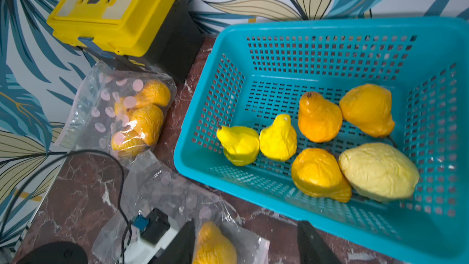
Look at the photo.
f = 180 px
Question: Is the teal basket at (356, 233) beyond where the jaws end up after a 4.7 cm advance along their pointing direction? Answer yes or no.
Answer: Yes

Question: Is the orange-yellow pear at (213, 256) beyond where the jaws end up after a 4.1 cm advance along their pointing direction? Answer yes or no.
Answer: Yes

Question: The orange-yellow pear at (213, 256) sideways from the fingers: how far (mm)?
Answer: 49 mm left

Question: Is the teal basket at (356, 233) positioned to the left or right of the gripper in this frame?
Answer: Right

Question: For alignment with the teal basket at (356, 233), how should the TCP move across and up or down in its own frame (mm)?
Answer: 112 mm right, then 86 mm down

